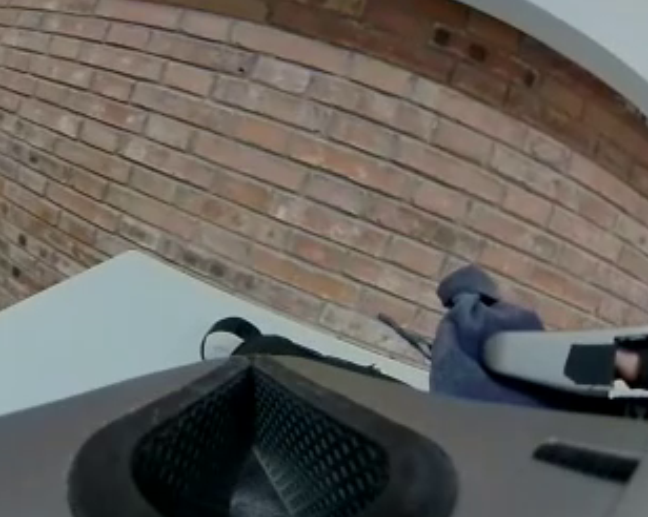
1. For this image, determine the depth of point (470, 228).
The camera is 62.0 centimeters from point (470, 228).
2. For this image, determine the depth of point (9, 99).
The camera is 50.9 centimeters from point (9, 99).
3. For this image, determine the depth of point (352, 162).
The camera is 58.1 centimeters from point (352, 162).
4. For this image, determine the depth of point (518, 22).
The camera is 44.7 centimeters from point (518, 22).
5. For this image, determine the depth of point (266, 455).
The camera is 10.4 centimeters from point (266, 455).
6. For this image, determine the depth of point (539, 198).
The camera is 60.6 centimeters from point (539, 198).
